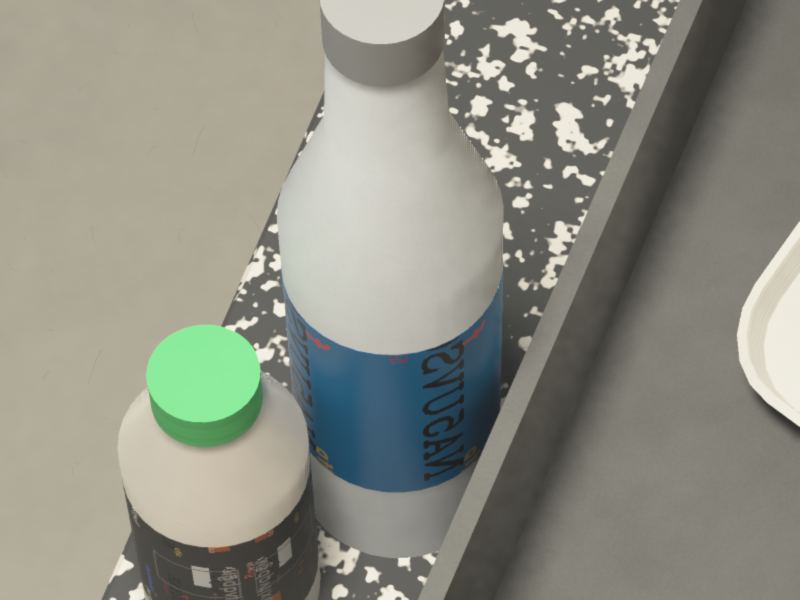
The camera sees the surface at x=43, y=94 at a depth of 7.1 ft.
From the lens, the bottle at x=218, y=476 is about 2.7 ft away.
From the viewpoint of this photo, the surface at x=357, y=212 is 2.6 ft away.
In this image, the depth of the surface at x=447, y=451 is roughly 2.9 ft.
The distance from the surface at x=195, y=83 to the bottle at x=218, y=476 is 4.4 ft.
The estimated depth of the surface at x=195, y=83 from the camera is 7.1 ft.
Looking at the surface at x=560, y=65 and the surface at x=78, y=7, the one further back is the surface at x=78, y=7.
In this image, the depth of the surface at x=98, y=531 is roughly 6.5 ft.
